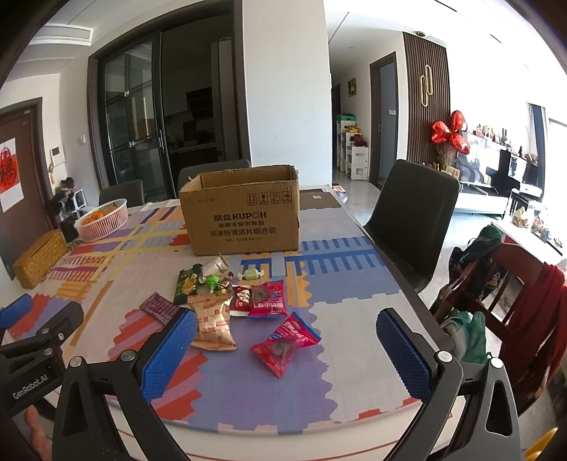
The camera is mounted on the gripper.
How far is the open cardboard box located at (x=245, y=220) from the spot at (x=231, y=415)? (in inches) around 13.1 in
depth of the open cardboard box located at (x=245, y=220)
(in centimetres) around 41.5 cm
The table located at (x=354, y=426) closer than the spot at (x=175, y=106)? yes
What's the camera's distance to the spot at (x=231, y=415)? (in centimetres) around 18.0 cm
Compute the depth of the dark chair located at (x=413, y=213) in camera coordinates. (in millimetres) around 723 mm
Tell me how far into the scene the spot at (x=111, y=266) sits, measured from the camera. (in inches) around 17.1 in
